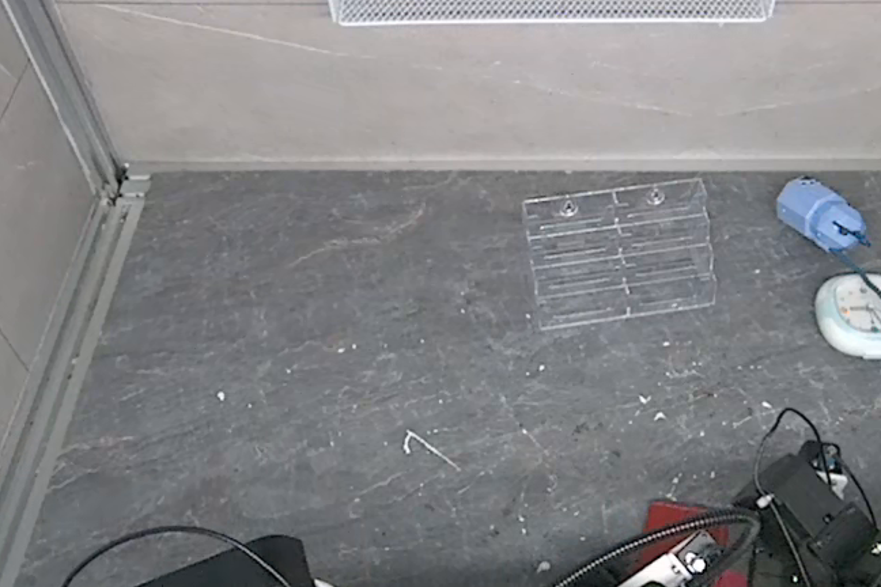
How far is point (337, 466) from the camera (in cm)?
97.4
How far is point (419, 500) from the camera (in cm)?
95.4
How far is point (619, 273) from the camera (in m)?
1.078
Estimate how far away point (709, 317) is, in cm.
109.0
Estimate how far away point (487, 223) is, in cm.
118.3
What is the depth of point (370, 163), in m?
1.257
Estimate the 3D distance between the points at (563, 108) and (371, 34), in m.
0.245
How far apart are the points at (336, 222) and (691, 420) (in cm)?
48.2
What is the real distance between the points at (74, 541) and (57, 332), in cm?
30.7
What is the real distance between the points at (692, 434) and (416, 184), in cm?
46.2
